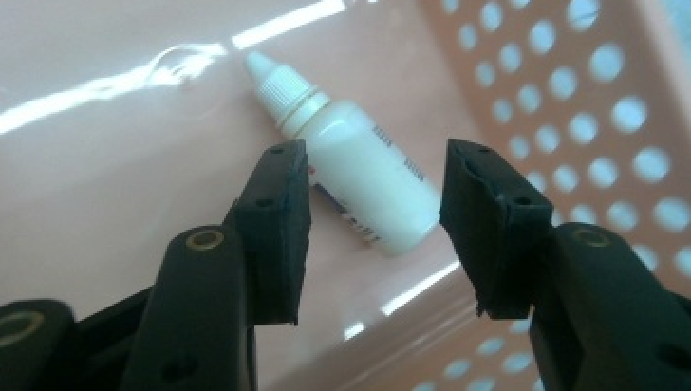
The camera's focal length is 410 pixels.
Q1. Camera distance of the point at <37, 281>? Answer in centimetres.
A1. 14.0

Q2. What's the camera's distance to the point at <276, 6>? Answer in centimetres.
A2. 16.0

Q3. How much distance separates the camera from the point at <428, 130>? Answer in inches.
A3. 6.7

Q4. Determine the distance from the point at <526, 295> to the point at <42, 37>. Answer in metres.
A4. 0.172

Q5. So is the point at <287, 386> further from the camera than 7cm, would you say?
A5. yes

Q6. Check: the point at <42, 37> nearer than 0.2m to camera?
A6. yes

